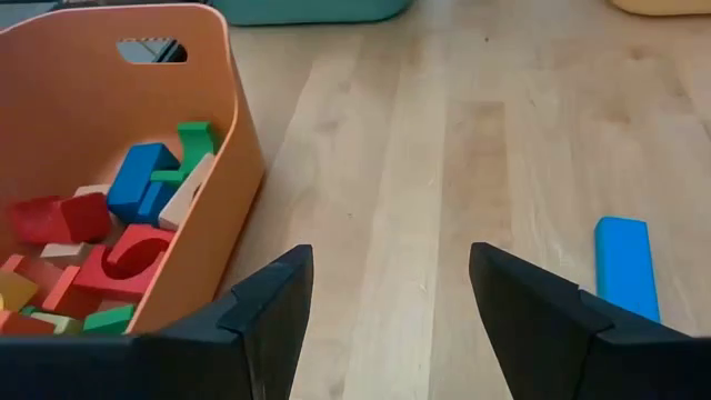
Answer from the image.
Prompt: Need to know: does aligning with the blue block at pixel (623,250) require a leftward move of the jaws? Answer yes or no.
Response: No.

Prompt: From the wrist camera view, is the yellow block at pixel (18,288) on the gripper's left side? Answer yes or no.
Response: Yes.

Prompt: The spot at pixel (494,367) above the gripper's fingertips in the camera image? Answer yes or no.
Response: No.

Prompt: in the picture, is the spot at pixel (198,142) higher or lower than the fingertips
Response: Higher.

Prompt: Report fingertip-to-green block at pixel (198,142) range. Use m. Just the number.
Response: 0.236

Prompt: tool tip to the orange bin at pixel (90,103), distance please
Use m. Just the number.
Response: 0.308

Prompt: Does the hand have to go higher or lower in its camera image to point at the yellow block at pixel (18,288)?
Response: down

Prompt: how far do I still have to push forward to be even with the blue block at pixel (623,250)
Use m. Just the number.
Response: 0.091

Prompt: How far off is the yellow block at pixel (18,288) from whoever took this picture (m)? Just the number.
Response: 0.220

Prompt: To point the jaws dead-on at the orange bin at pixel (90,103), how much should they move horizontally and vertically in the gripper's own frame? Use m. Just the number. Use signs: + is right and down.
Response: -0.229, -0.033

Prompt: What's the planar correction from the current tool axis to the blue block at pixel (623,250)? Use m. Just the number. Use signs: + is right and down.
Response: 0.145, 0.042

